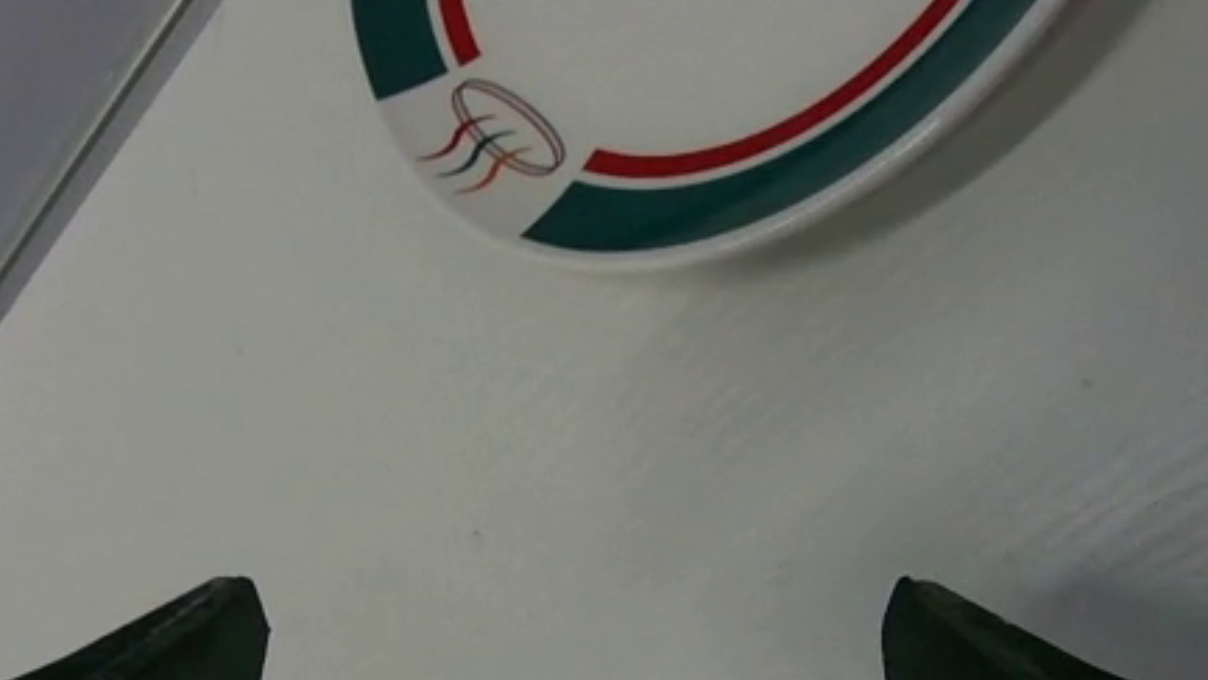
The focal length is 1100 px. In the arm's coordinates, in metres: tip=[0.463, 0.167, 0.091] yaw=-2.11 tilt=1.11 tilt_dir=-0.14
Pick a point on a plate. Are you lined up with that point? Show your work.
Plate: pixel (662, 23)
Where the gripper would land if lowered vertically: (845, 598)
Gap right in the picture: about -0.041 m
Gap up in the picture: about 0.134 m
Picture right, in the arm's axes = (cos(yaw), sin(yaw)) = (cos(-2.11), sin(-2.11)) = (-0.513, -0.858)
Picture up, in the arm's axes = (-sin(yaw), cos(yaw)) = (0.858, -0.513)
Move = gap right * picture right + gap up * picture up = -0.041 * (-0.513, -0.858) + 0.134 * (0.858, -0.513) = (0.136, -0.034) m
Goal = tip + move = (0.463, 0.167) + (0.136, -0.034) = (0.599, 0.133) m
Distance to move = sqrt(0.136^2 + (-0.034)^2) = 0.140 m
Lined up (within 0.02 m)? 0.140 >= 0.02, so no
